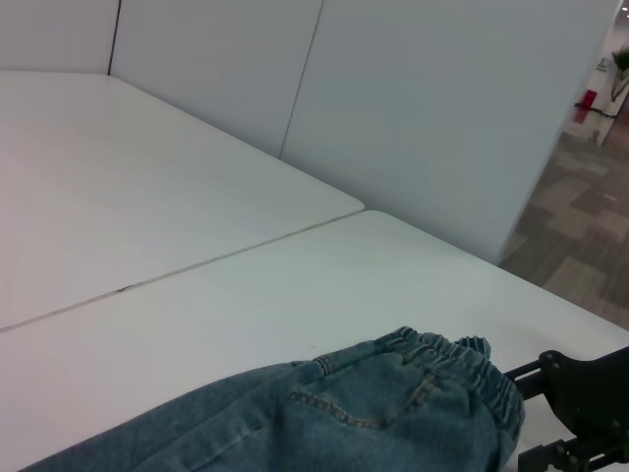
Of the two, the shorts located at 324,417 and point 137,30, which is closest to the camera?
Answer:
Going with the shorts located at 324,417.
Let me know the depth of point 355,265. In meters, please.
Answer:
Roughly 0.685 meters.
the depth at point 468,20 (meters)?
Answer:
Somewhere near 0.787 meters.
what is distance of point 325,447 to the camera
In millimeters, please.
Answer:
That's 372 millimeters.
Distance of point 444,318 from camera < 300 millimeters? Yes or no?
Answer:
no
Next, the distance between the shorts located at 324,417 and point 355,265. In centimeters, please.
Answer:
30.6 centimeters
